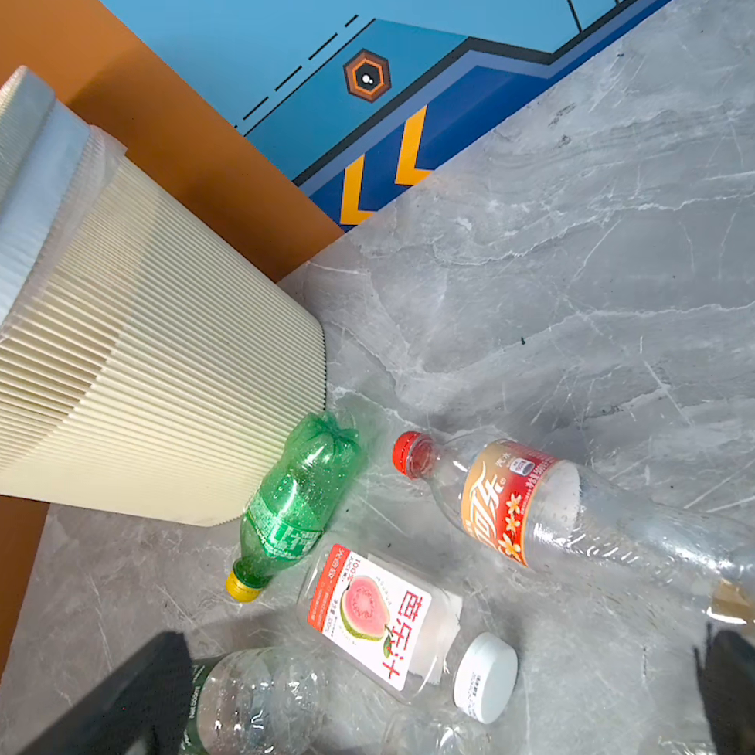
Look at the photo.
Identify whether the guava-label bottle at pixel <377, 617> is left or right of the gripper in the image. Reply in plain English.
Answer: The guava-label bottle at pixel <377, 617>? left.
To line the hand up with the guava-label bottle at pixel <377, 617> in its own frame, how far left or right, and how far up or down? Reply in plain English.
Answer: Shift 0.039 metres left and 0.193 metres down.
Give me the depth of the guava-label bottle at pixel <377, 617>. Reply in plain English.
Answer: Estimated at 0.326 metres.
